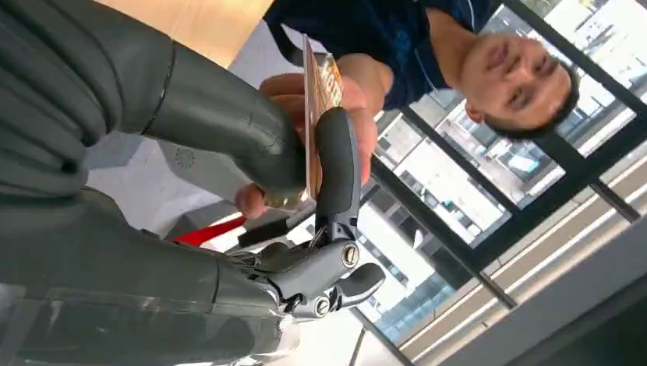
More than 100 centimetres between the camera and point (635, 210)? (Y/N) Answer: Y
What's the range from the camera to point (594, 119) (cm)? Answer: About 268.0 centimetres
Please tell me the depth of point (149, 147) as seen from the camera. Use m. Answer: About 2.013 metres
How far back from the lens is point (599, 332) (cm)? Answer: About 262.6 centimetres
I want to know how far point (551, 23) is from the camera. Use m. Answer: About 2.828 metres
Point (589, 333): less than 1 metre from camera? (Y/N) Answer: N
